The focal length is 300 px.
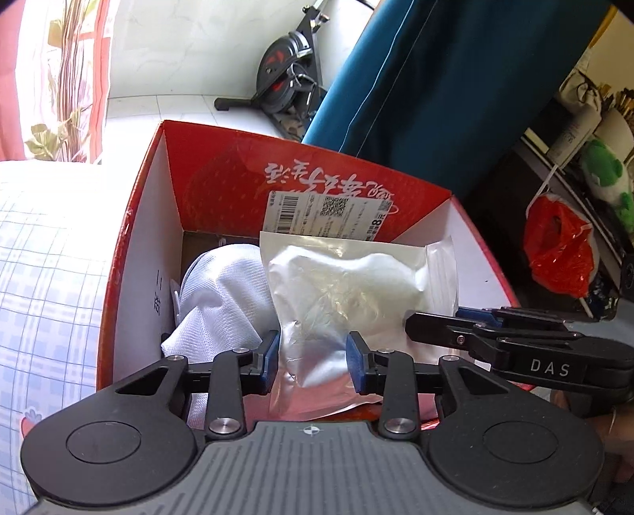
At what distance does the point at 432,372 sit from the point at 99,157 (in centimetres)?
99.2

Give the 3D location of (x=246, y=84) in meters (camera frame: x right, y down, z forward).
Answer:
(-0.456, -1.149, 1.694)

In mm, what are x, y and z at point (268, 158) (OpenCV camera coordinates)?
(-40, -82, 234)

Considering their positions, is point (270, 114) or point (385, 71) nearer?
point (385, 71)

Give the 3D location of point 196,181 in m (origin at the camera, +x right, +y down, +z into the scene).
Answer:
(-0.101, -0.065, 0.232)

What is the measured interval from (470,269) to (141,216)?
29.0 centimetres

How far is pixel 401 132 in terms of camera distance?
395mm

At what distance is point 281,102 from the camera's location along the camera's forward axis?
4.675 ft

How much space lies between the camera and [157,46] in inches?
47.02

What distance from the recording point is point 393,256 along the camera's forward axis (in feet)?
0.637

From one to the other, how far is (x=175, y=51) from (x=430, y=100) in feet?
5.500

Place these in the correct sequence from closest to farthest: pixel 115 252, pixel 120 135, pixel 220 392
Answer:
pixel 220 392 < pixel 115 252 < pixel 120 135

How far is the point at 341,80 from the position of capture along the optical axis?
0.375 m

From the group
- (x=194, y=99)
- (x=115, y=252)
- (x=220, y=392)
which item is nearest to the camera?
(x=220, y=392)

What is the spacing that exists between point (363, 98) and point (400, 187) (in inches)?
6.04

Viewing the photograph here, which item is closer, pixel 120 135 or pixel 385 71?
pixel 385 71

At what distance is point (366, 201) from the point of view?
0.297 metres

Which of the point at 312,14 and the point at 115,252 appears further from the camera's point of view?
the point at 312,14

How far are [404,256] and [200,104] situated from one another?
5.850ft

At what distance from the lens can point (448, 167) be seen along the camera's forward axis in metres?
0.438

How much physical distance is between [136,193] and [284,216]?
0.534 ft

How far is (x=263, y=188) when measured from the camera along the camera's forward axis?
25.6 cm

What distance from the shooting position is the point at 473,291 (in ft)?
0.882
